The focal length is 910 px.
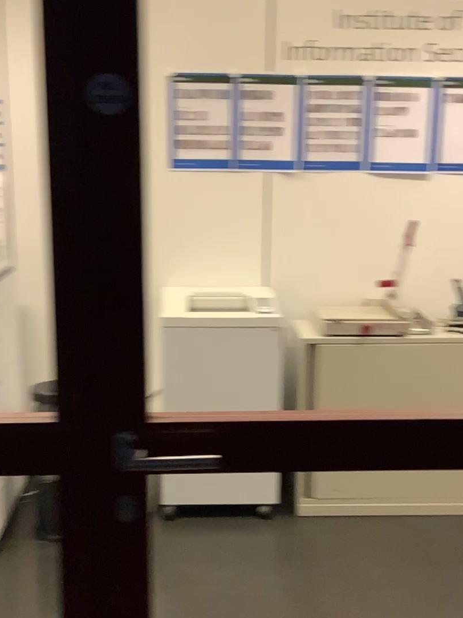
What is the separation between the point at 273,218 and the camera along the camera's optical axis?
408cm

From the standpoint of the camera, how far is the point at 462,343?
3783 millimetres

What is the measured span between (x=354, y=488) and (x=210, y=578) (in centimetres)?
83

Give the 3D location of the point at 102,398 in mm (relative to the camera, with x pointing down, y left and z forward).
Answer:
(144, 207, 1457)

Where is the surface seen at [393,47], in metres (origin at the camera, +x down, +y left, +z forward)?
(-1.13, -0.71, 3.98)

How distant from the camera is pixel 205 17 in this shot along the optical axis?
391cm

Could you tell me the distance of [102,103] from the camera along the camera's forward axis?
4.53ft

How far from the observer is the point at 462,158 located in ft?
13.4

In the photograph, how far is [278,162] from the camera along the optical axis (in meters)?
4.03

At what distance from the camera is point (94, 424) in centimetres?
146

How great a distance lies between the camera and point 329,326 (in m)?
3.87

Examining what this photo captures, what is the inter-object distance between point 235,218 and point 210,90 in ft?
1.85

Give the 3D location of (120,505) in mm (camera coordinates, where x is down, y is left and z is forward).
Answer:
(328, 186, 1501)

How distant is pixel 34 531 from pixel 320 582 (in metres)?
1.14

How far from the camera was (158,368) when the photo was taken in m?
3.70
